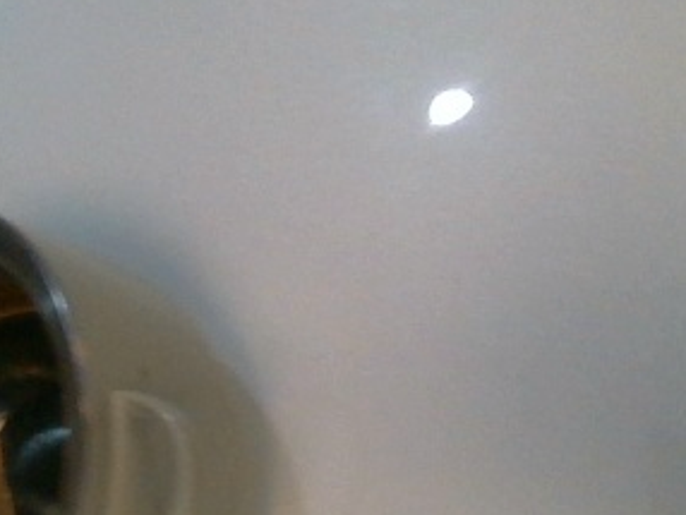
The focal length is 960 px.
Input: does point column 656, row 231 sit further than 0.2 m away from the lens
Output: yes
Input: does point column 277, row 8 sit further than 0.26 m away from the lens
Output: yes
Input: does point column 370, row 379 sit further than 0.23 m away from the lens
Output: yes
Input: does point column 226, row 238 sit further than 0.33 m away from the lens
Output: yes
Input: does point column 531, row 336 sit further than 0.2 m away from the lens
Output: yes
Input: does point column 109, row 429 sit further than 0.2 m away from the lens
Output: yes
